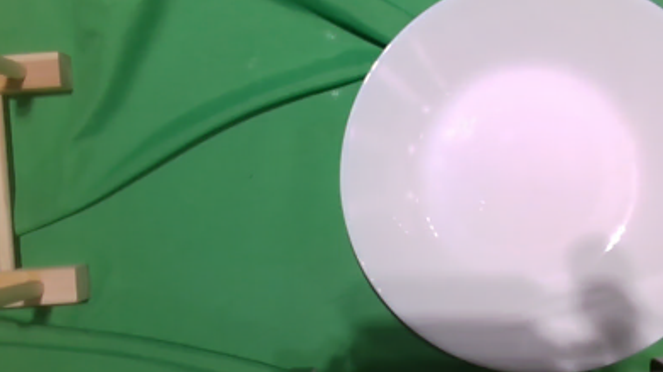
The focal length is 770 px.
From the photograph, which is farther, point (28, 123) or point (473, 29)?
point (28, 123)

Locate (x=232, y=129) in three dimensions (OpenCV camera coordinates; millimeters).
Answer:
(-55, -31, 424)

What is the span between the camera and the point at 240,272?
1.398 feet

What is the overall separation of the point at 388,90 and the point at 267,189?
0.087m

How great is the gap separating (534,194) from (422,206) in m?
0.062

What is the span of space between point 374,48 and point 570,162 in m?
0.123

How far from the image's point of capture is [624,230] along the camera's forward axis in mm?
412

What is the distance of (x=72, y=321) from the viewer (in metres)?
0.428

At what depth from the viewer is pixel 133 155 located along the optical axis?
16.72 inches

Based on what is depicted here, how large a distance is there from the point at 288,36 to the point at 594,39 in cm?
16.2

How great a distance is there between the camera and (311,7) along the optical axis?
1.369 ft

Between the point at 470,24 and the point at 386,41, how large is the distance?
46 mm

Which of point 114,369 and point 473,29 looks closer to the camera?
point 473,29

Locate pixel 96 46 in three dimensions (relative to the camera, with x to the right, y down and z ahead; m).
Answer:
(-0.126, -0.075, 0.417)

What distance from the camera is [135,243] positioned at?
0.427 meters

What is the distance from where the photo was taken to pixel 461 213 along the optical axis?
41.6 centimetres

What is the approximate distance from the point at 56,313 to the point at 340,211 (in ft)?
0.546

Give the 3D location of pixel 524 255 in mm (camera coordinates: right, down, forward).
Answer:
(105, 38, 415)

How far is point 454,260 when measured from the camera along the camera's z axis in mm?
412

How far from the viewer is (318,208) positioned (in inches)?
16.71
